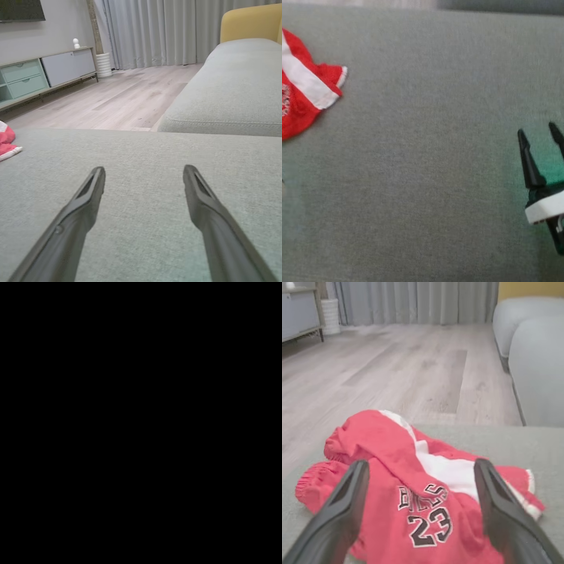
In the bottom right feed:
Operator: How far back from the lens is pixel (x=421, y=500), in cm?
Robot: 21.7 centimeters, roughly.
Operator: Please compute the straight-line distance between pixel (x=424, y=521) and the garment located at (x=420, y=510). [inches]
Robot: Just about 0.6 inches.
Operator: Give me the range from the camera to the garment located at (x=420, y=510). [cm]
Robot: 20.8 centimeters or so.
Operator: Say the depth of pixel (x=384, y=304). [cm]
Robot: 356.4 centimeters from the camera.
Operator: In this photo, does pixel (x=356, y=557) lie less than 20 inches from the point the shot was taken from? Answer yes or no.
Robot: Yes
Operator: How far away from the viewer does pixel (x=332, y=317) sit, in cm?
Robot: Roughly 299.2 centimeters from the viewpoint.
